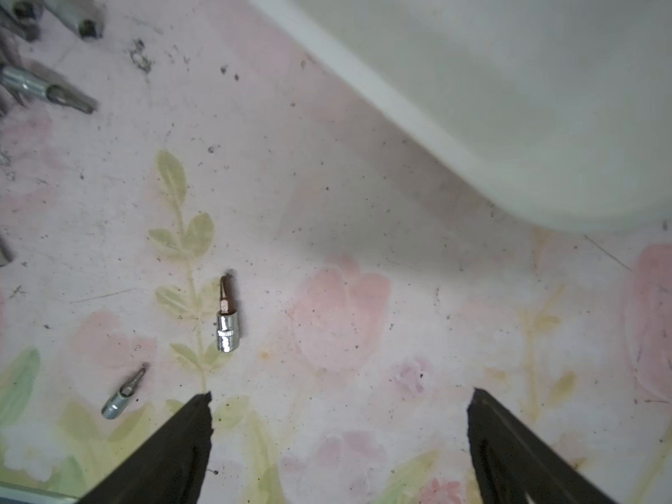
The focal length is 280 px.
Order the box at pixel 547,108 and the point at 22,261 by distance to the camera: which is closest?
A) the box at pixel 547,108 B) the point at 22,261

A

